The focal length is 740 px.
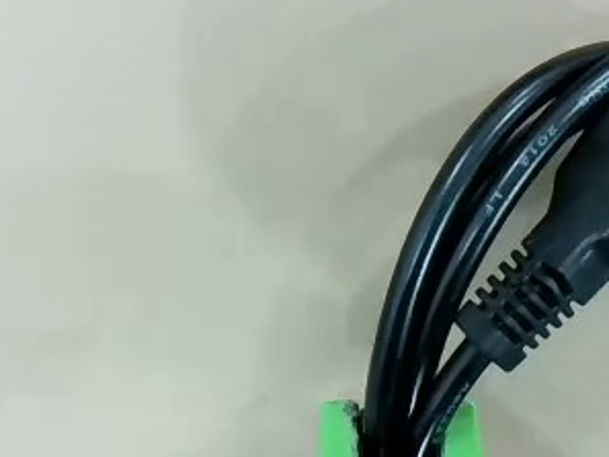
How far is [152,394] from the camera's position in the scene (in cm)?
18.4

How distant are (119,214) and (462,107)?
0.268 feet

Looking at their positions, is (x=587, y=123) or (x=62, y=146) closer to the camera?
(x=587, y=123)

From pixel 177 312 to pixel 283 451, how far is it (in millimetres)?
47

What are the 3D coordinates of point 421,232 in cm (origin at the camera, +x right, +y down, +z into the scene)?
(2.1, 0.1, 13.0)

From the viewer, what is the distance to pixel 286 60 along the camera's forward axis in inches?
6.19

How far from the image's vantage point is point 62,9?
15.6 centimetres

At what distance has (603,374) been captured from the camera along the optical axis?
176 millimetres

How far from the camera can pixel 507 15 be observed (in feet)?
0.497

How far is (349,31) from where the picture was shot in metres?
0.155

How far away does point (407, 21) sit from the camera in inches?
6.03

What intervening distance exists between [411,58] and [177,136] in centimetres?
5.4

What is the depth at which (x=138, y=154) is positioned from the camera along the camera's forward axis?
0.165 metres

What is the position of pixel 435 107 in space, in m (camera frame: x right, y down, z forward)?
(0.028, -0.027, 0.159)

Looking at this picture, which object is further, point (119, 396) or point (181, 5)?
point (119, 396)

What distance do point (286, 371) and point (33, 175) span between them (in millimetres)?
78

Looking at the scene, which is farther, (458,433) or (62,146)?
(62,146)

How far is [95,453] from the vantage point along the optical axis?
0.626 feet

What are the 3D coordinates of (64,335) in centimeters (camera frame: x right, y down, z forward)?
(-6.1, 2.6, 18.0)

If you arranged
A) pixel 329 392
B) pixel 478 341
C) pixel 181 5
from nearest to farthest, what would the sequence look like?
pixel 478 341, pixel 181 5, pixel 329 392

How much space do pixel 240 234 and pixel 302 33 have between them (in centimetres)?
4.8

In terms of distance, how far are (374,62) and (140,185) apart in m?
0.059

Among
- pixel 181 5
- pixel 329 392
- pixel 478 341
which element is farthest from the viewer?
pixel 329 392
